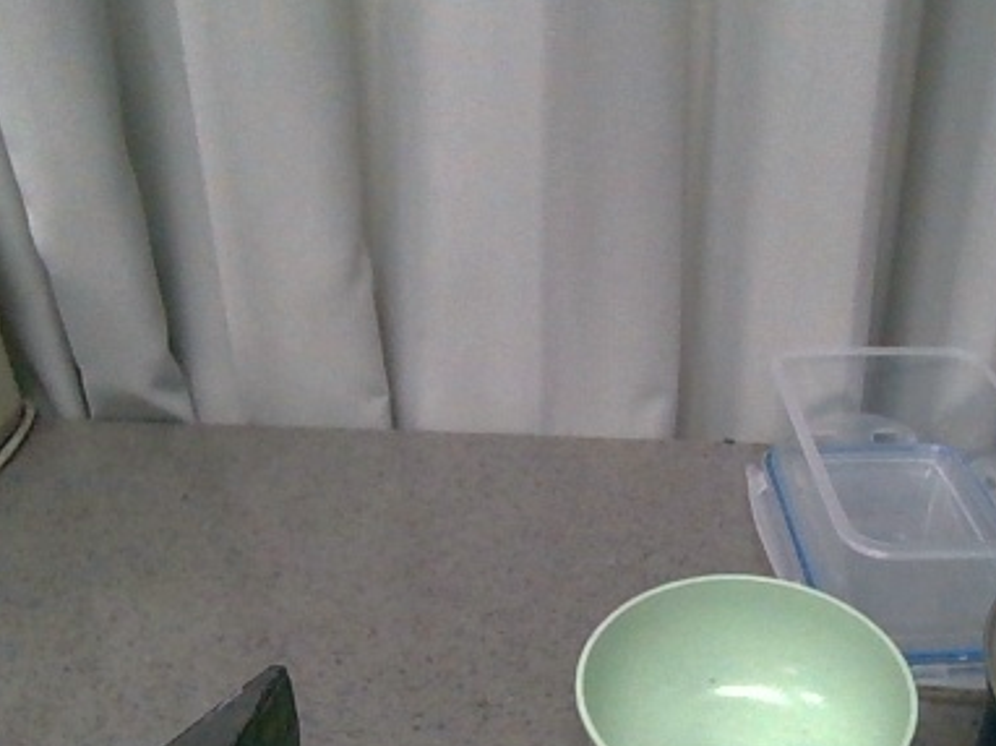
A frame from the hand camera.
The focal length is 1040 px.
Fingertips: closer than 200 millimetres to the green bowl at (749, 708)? no
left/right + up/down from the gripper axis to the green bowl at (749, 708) right: 50 millimetres, down: 266 millimetres
